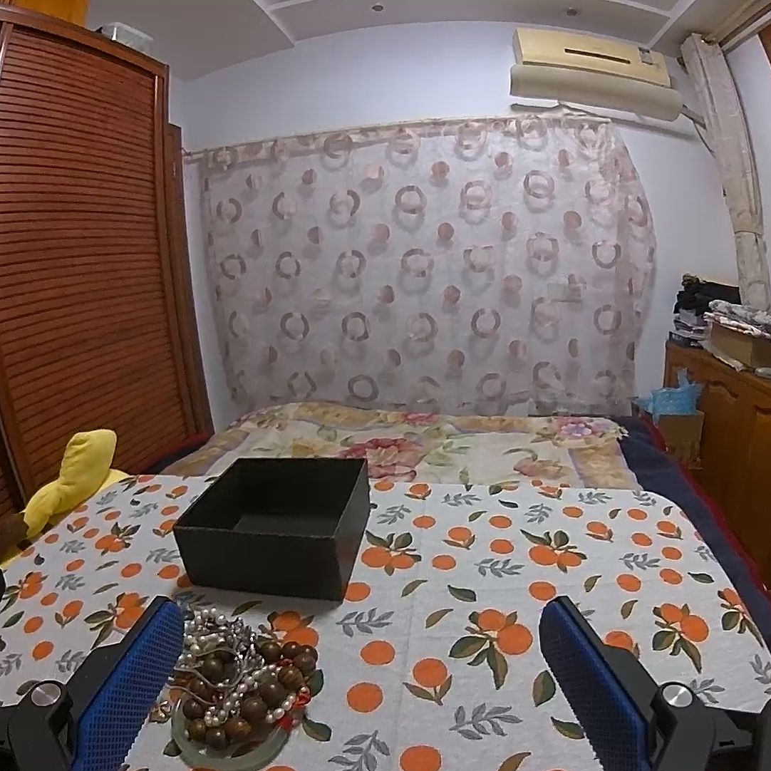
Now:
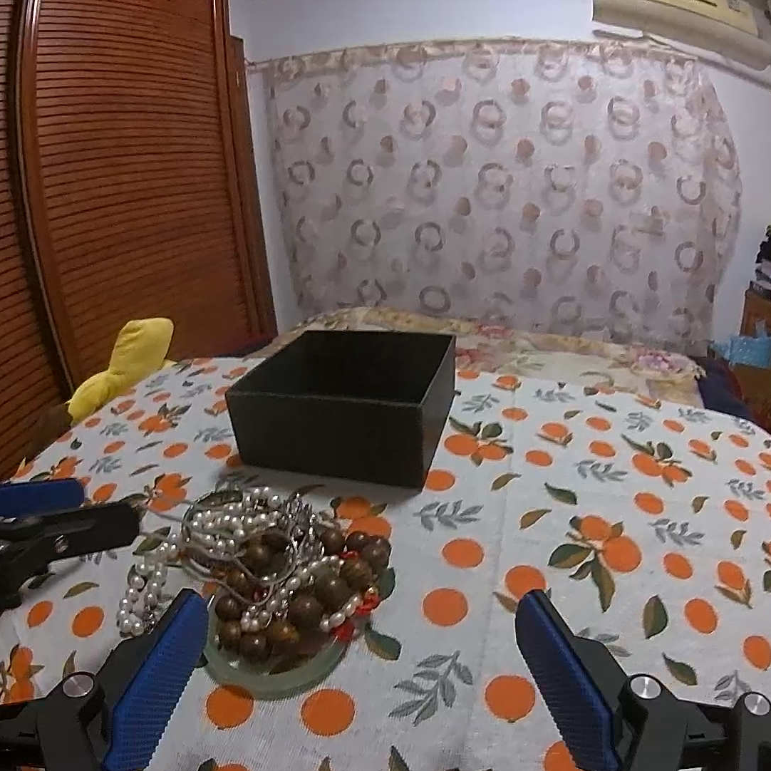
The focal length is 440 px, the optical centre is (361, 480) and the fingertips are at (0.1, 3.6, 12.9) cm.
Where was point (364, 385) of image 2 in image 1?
[291, 506]
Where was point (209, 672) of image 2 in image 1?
[183, 759]
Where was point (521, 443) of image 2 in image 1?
[428, 550]
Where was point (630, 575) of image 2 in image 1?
[521, 656]
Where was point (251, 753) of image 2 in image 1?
out of view
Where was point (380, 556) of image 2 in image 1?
[308, 663]
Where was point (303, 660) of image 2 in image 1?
[256, 746]
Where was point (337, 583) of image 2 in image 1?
[276, 686]
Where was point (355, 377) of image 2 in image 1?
[282, 500]
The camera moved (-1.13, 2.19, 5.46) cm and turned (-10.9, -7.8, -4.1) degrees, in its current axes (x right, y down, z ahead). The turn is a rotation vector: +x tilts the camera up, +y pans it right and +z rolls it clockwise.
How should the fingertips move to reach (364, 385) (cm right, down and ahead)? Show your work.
In image 1: (291, 506)
Lens distortion: too large to triangulate
Depth ≈ 36.4 cm
Right of the camera = (x - centre x) × depth / focal length = (364 - 361) × 36.4 / 440 = 0.2 cm
Down from the camera = (y - centre y) × depth / focal length = (385 - 480) × 36.4 / 440 = -7.9 cm
From the fingertips = (right, down, depth) - fingertips = (0.2, -7.9, 36.4) - (0.1, 3.6, 12.9) = (0.1, -11.5, 23.5) cm
Would the fingertips close on that exact spot? no
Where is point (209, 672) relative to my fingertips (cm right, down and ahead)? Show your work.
In image 1: (183, 759)
Lens distortion: too large to triangulate
Depth ≈ 17.1 cm
Right of the camera ≈ -6.6 cm
Down from the camera ≈ 8.4 cm
From the fingertips = (right, down, depth) - fingertips = (-6.6, 8.4, 17.1) - (0.1, 3.6, 12.9) = (-6.7, 4.8, 4.2) cm
Would the fingertips close on that exact spot? no
